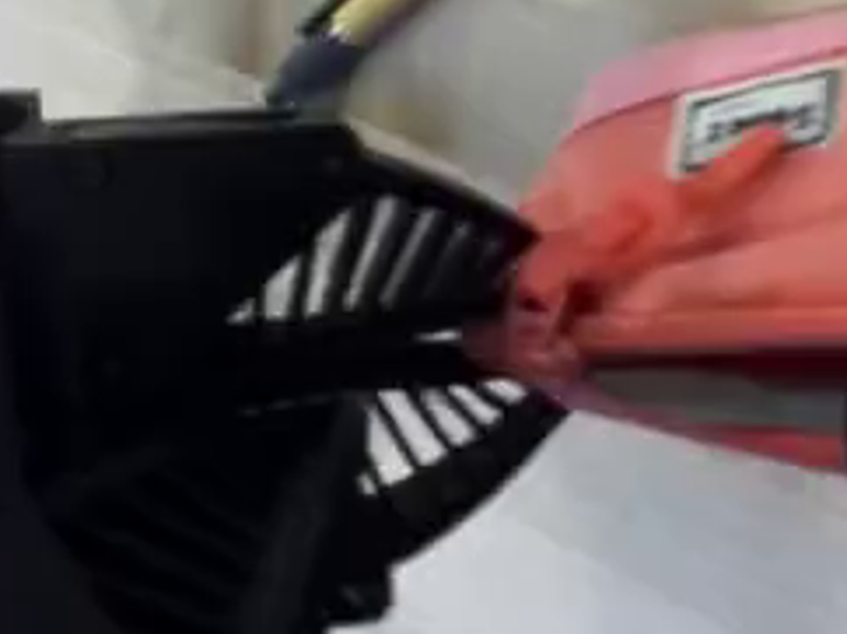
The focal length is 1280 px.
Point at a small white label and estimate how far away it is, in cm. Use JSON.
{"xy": [796, 99], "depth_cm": 23.8}
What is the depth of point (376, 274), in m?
0.219
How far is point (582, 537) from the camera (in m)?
0.351
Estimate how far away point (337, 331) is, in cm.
21.6
